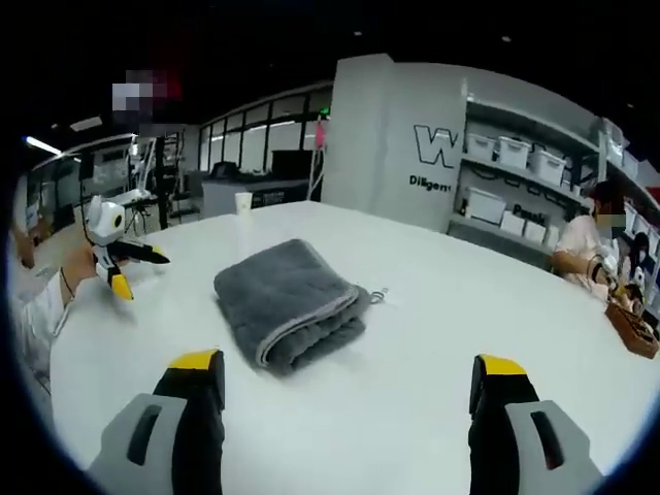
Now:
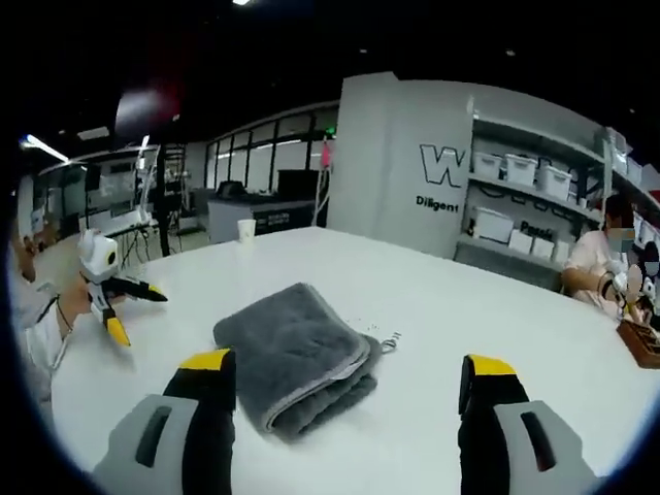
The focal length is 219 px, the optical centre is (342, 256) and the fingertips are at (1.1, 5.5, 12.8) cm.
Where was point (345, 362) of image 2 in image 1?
[335, 301]
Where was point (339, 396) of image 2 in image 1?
[330, 332]
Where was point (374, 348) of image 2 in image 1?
[363, 295]
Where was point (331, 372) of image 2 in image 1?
[323, 308]
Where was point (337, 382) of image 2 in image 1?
[328, 318]
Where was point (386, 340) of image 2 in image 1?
[375, 292]
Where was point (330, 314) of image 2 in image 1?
[323, 264]
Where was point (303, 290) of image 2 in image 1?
[299, 244]
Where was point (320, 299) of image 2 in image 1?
[314, 252]
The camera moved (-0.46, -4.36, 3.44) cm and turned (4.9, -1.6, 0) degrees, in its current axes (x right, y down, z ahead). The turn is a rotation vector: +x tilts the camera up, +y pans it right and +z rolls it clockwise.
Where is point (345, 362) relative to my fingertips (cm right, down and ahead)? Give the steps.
Same point in image 1: (335, 301)
Lens distortion: too large to triangulate
Estimated depth ≈ 22.9 cm
Right of the camera ≈ 0.3 cm
Down from the camera ≈ 12.2 cm
From the fingertips = (right, down, depth) − fingertips = (0.3, 12.2, 22.9) − (1.1, 5.5, 12.8) = (-0.8, 6.7, 10.1) cm
Between the fingers? no
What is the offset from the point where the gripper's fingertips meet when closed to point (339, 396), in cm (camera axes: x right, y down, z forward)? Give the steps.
Same point in image 1: (330, 332)
Lens distortion: too large to triangulate
Estimated depth ≈ 20.4 cm
Right of the camera ≈ -0.3 cm
Down from the camera ≈ 15.4 cm
From the fingertips = (right, down, depth) − fingertips = (-0.3, 15.4, 20.4) − (1.1, 5.5, 12.8) = (-1.4, 9.9, 7.6) cm
Between the fingers? no
